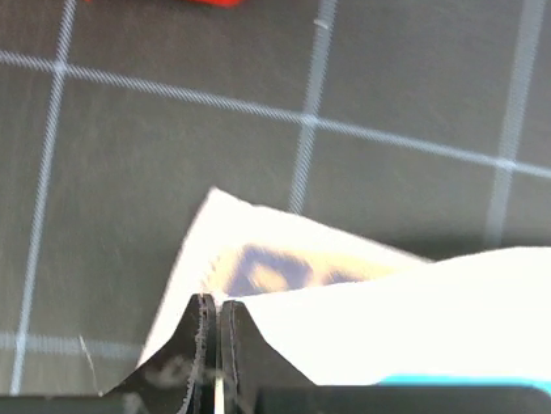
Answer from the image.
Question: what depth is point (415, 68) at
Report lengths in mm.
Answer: Around 244 millimetres.

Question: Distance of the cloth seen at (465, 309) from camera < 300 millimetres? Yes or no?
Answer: yes

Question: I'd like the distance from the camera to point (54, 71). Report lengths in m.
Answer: Roughly 0.194 metres from the viewpoint.

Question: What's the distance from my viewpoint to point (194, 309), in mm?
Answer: Somewhere near 127 millimetres.

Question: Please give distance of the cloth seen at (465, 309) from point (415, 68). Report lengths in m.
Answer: Looks like 0.114 metres.

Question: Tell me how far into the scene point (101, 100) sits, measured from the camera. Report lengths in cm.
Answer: 20.0 centimetres, roughly.

